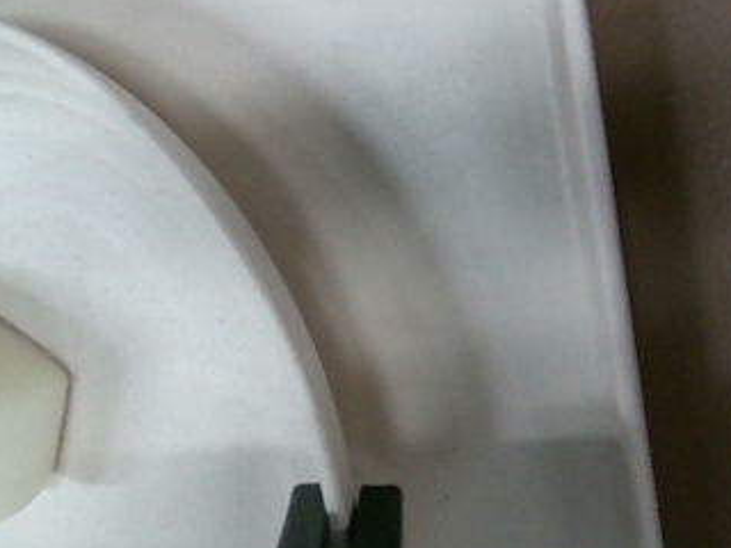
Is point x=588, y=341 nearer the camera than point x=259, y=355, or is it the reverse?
point x=588, y=341
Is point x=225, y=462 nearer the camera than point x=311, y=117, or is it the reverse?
point x=311, y=117
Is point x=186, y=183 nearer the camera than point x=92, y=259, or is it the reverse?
point x=186, y=183
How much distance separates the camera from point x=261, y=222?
17.3 centimetres
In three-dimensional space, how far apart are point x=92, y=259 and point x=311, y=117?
6.6 centimetres
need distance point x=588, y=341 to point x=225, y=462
8.6 centimetres
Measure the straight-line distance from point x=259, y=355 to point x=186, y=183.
3.8 centimetres
